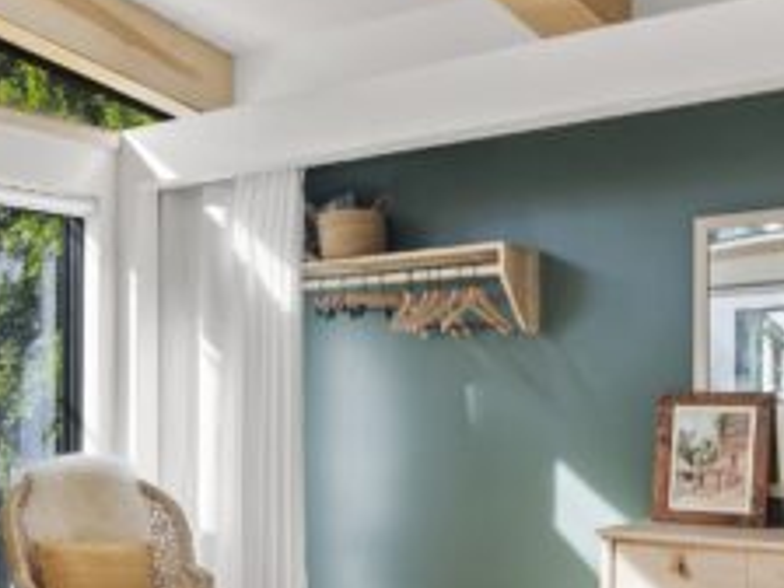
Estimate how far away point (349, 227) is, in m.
4.95
